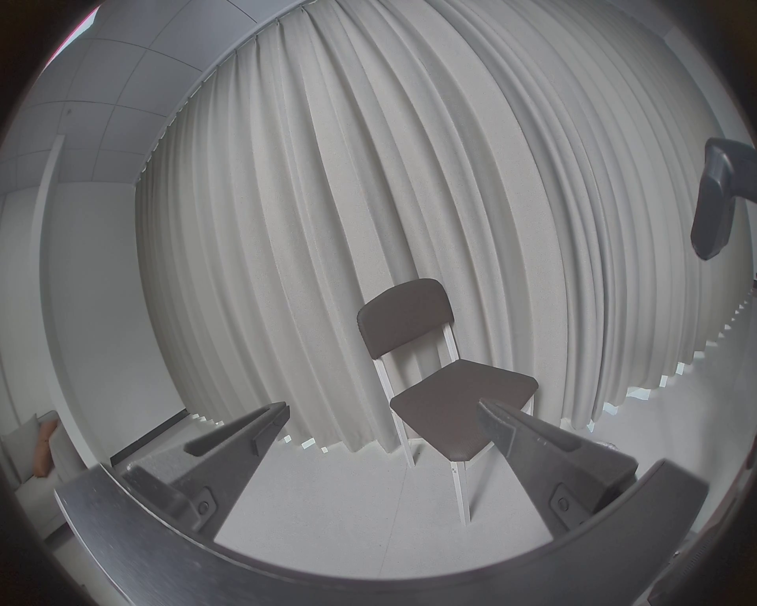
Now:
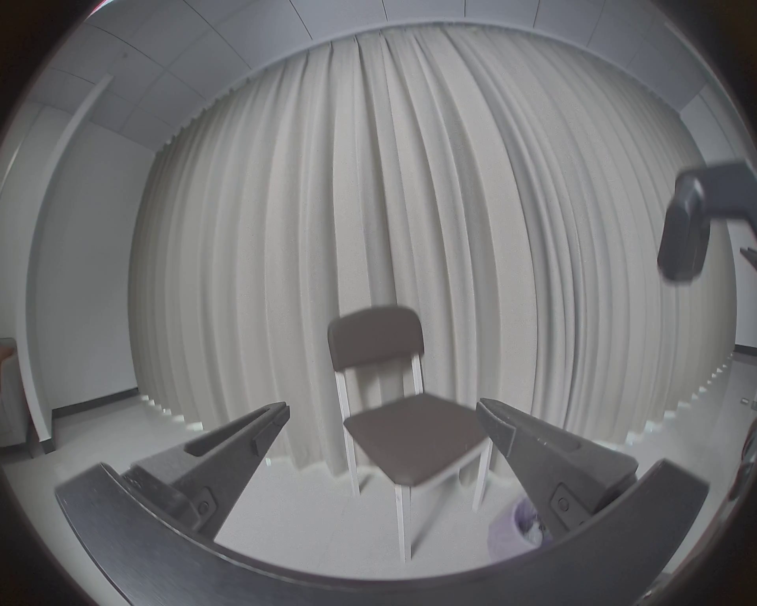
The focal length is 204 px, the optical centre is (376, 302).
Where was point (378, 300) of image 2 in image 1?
[399, 277]
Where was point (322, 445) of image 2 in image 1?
[371, 425]
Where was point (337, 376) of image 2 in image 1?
[376, 363]
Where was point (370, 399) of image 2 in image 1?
[410, 376]
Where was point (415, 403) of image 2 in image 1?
[453, 373]
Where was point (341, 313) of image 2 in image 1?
[365, 298]
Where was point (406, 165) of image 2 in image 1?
[397, 129]
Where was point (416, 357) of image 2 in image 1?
[448, 326]
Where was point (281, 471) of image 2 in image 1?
[337, 455]
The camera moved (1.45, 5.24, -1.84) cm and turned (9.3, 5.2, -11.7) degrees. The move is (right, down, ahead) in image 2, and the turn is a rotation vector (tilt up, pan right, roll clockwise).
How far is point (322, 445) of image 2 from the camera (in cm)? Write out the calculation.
In image 1: (371, 425)
Lens distortion: too large to triangulate
Depth by eye ≈ 82.1 cm
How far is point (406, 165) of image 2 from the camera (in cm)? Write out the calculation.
In image 1: (397, 129)
Lens distortion: too large to triangulate
Depth by eye ≈ 74.4 cm
